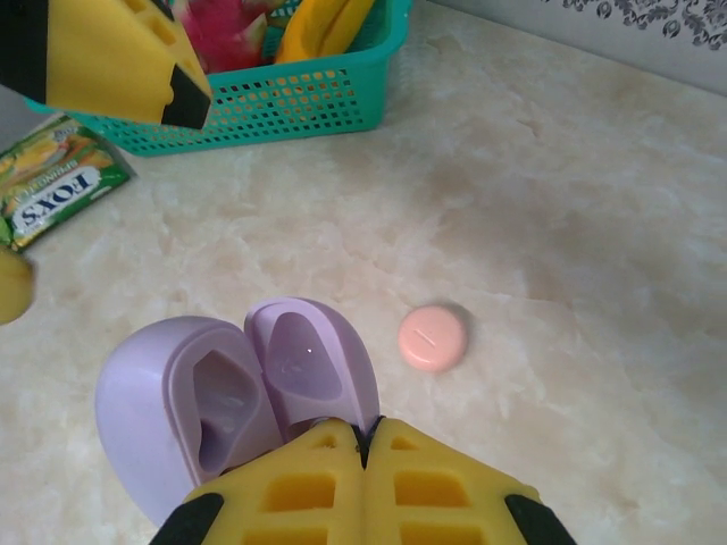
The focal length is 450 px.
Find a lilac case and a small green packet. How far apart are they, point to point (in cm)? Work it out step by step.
Lilac case: pixel (200, 396), depth ≈ 7.8 cm
Small green packet: pixel (61, 167), depth ≈ 46.9 cm
Difference in the image plane ≈ 32.3 cm
Depth difference = 46.9 - 7.8 = 39.1 cm
Straight-line distance = sqrt(difference in the image plane^2 + depth difference^2) = sqrt(32.3^2 + 39.1^2) = 50.7 cm
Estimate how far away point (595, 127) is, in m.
0.396
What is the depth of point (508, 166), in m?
0.394
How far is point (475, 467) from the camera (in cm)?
7.0
